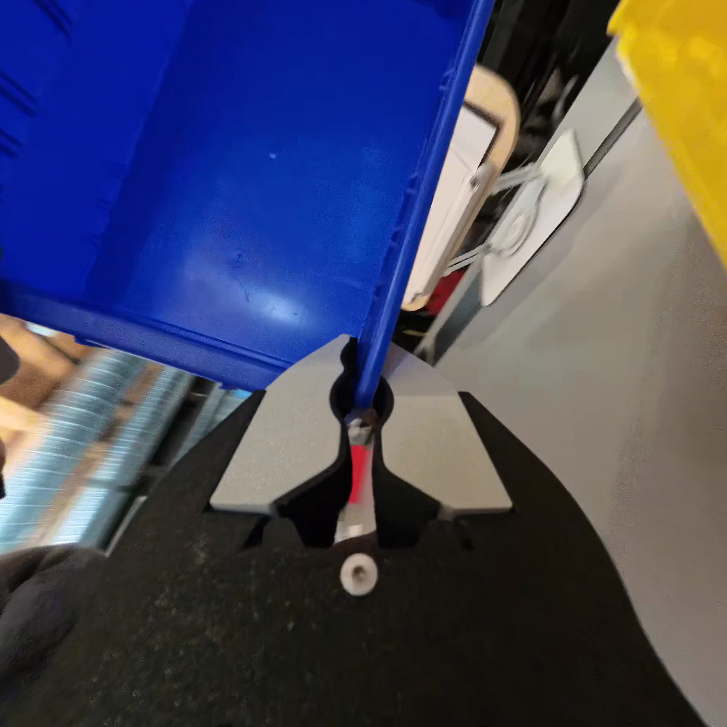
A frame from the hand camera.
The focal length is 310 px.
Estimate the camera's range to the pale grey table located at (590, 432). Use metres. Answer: Around 0.262 m
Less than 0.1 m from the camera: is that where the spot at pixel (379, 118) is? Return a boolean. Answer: False
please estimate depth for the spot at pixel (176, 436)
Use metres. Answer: Around 4.532 m
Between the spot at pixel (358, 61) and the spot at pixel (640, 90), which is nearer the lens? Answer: The spot at pixel (640, 90)
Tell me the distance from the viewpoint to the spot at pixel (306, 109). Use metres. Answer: Around 0.198 m
